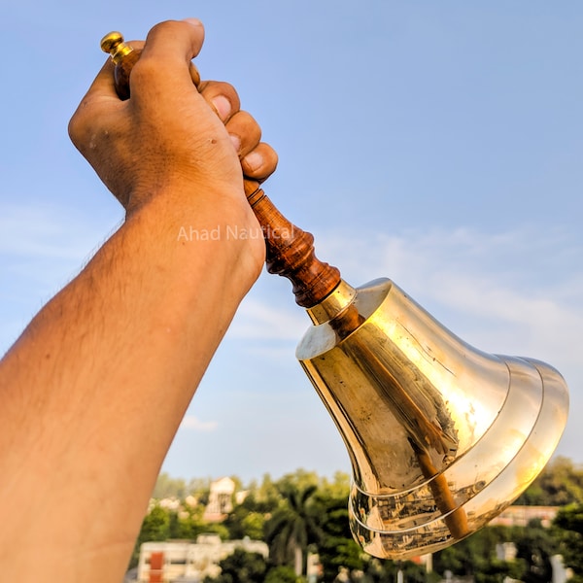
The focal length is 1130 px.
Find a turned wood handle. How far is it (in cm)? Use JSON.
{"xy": [270, 220], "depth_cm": 51.1}
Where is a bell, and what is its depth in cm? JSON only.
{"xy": [408, 394], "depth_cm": 51.4}
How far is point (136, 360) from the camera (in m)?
0.36
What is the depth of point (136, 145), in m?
0.44
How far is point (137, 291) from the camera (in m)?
0.38
